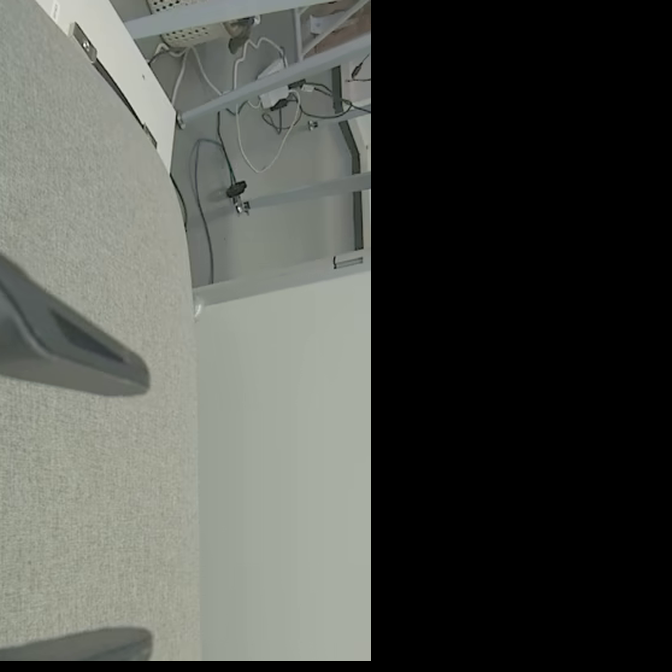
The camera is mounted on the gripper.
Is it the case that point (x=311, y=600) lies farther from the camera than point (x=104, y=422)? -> yep
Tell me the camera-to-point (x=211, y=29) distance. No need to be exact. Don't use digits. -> one hundred forty-six centimetres
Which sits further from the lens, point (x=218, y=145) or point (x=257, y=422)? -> point (x=218, y=145)
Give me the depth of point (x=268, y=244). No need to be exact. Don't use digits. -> one hundred ninety-nine centimetres
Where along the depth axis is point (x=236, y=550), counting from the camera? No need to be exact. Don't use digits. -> sixty-eight centimetres
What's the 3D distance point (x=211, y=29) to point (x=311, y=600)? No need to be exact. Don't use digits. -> one hundred twenty-six centimetres
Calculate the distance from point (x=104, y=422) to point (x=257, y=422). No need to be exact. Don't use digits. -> forty centimetres
